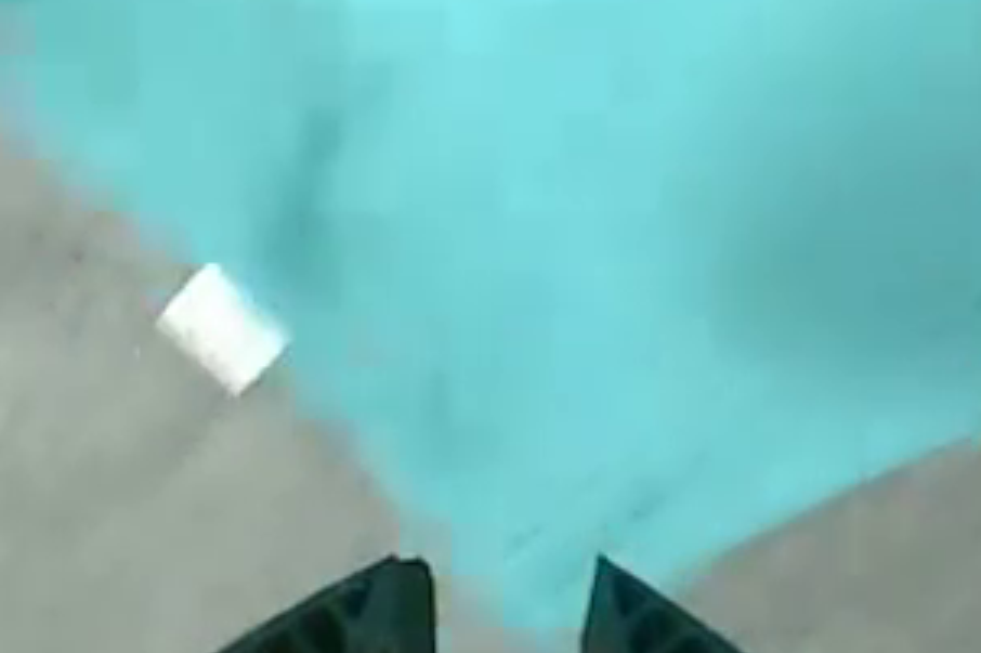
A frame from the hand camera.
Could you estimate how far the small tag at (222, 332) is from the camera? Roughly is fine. About 19 cm from the camera.
